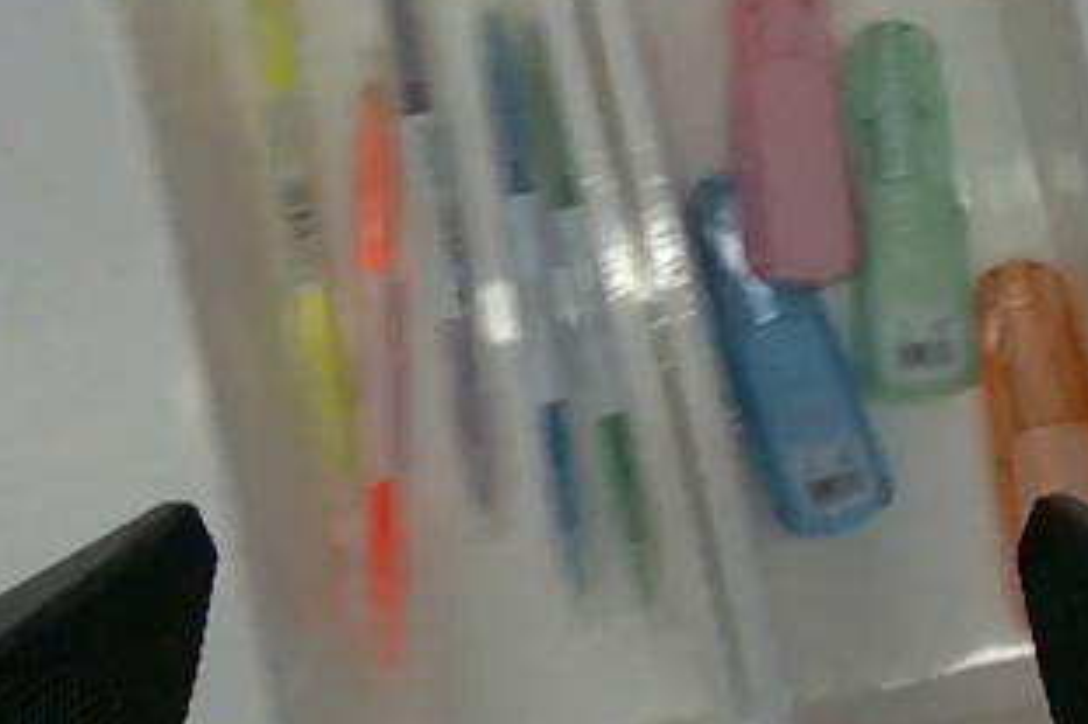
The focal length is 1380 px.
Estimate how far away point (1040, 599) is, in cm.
14.7
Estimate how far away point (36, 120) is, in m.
0.347
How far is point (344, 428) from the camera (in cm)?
33.1
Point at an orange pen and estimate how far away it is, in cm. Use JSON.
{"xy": [372, 113], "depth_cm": 33.3}
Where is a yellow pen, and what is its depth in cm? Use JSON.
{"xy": [309, 316], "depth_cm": 33.1}
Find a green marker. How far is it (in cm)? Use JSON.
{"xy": [918, 281], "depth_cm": 31.2}
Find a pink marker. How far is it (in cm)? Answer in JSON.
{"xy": [792, 131], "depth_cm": 31.0}
